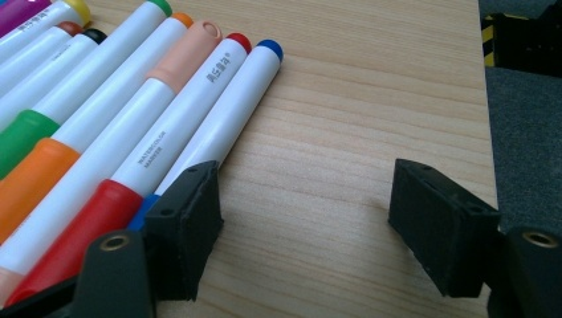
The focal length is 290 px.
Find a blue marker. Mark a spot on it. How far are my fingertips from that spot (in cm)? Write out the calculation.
Where the fingertips would meet: at (303, 181), depth ≈ 11.2 cm
Blue marker: at (225, 113), depth ≈ 11.2 cm
Ahead = object depth - fingertip depth = 11.2 - 11.2 = 0.0 cm
Right of the fingertips ≈ -3.0 cm
Down from the fingertips ≈ -2.6 cm
Straight-line distance = √(ahead² + right² + down²) = √(0.0² + (-3.0)² + (-2.6)²) = 4.0 cm
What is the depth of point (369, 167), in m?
0.116
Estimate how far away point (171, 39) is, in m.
0.135
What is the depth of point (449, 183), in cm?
7.4
